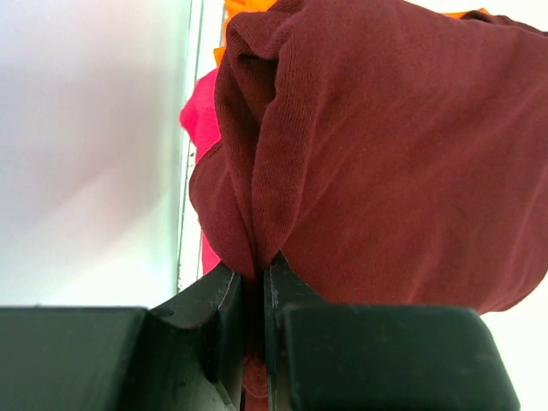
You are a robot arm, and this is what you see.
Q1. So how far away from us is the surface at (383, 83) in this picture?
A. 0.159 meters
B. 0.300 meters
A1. A

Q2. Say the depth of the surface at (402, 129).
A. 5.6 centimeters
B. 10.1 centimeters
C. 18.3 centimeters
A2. C

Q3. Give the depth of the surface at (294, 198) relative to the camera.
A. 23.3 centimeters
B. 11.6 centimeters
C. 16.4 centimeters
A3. B

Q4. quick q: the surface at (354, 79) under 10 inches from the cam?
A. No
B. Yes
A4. B

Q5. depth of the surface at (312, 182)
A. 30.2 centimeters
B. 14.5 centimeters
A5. B

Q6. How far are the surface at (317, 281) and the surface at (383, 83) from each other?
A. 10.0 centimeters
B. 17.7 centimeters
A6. A

